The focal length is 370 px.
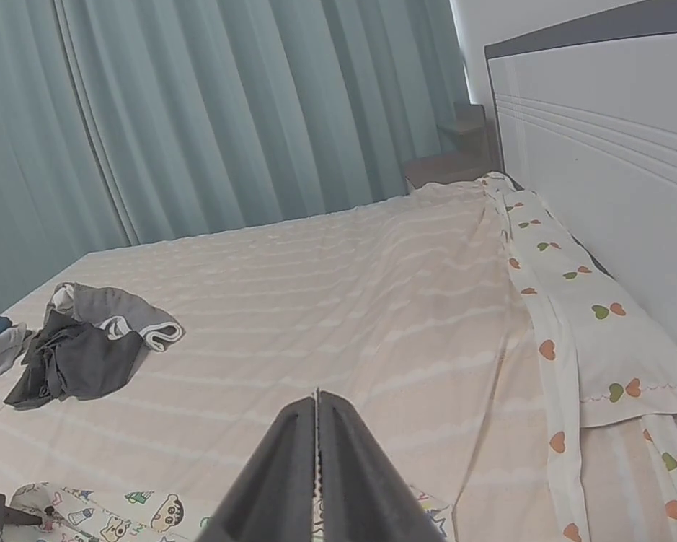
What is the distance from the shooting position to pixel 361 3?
1.29 metres

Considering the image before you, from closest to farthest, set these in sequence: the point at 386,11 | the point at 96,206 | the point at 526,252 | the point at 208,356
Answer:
the point at 526,252, the point at 208,356, the point at 386,11, the point at 96,206

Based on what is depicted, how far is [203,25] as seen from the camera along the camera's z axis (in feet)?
4.24

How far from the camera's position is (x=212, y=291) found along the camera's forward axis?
1.01 m

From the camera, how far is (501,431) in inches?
15.51

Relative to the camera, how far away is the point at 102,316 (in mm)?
926

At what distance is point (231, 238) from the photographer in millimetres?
1404

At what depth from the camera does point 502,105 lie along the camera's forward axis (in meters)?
1.04

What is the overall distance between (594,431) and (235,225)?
62.72 inches

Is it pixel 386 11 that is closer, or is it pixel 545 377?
pixel 545 377

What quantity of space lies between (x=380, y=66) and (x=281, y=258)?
3.101ft

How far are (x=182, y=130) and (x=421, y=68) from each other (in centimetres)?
110.1

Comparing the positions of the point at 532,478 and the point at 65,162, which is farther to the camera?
the point at 65,162

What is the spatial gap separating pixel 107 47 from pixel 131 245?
1.00 meters

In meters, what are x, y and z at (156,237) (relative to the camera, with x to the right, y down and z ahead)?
(-0.914, -0.151, 1.749)

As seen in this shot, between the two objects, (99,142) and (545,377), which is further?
(99,142)

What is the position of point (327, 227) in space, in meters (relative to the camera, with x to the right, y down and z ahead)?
(-0.036, -0.143, 1.245)

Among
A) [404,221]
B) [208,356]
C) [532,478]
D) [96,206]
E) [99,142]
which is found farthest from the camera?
[96,206]

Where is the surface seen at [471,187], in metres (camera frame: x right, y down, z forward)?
(0.453, -0.270, 1.205)

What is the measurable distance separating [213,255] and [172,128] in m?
0.69

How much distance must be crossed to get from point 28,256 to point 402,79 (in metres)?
2.33

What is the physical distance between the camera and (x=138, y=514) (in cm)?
41.3

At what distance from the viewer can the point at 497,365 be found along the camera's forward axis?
0.43m
